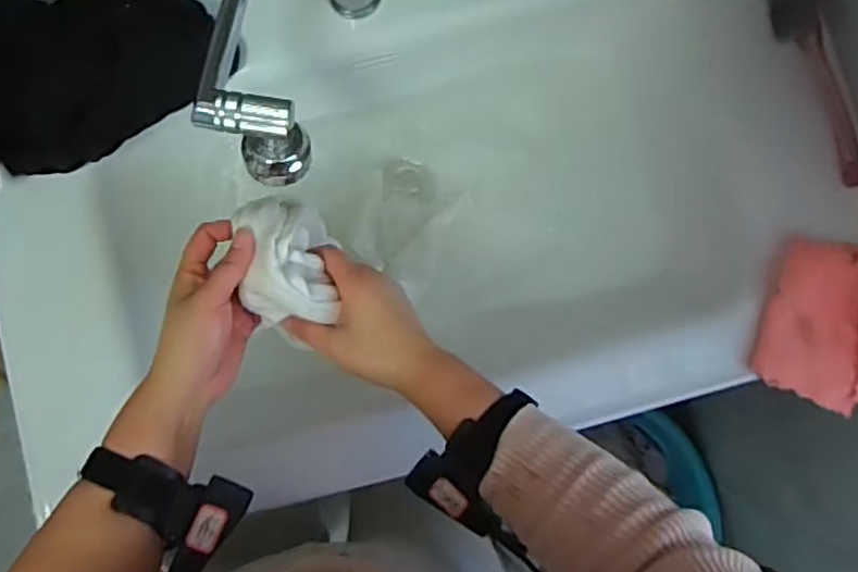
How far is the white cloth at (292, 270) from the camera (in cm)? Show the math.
Endpoints: (276, 197), (276, 325)
Actual size ~ 9.8 cm
Size in pixels = 325 - 197 = 128 px
Focal length ~ 700 px
Distance = focal length * actual size / size in pixels = 700 * 9.8 / 128 = 53.6 cm
